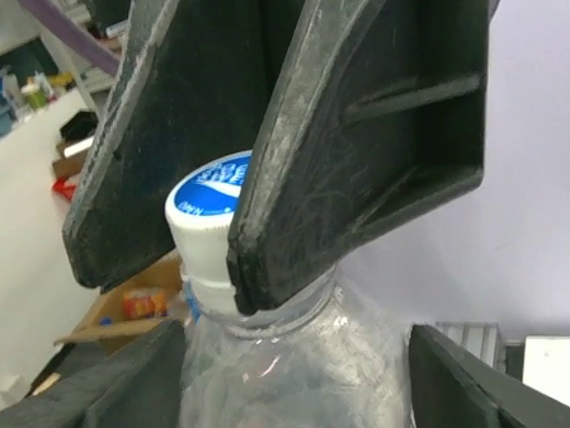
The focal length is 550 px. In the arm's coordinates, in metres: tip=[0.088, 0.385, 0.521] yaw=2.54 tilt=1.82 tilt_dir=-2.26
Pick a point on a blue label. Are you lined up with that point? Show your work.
Blue label: at (208, 194)
Spot straight below the gripper: (295, 332)
Offset right in the picture: about 0.003 m
Offset up in the picture: about -0.021 m, after correcting for the viewing angle (in raw pixels, the point is above the landing spot)
Picture right, in the arm's axes = (cos(yaw), sin(yaw)) = (cos(2.54), sin(2.54)) = (-0.824, 0.566)
Picture up, in the arm's axes = (-sin(yaw), cos(yaw)) = (-0.566, -0.824)
Move = offset right * picture right + offset up * picture up = 0.003 * (-0.824, 0.566) + (-0.021) * (-0.566, -0.824) = (0.009, 0.019) m
New position = tip + move = (0.088, 0.385) + (0.009, 0.019) = (0.097, 0.404) m
Length of the move = sqrt(0.009^2 + 0.019^2) = 0.021 m
Lined up (within 0.02 m)? 0.021 >= 0.02, so no
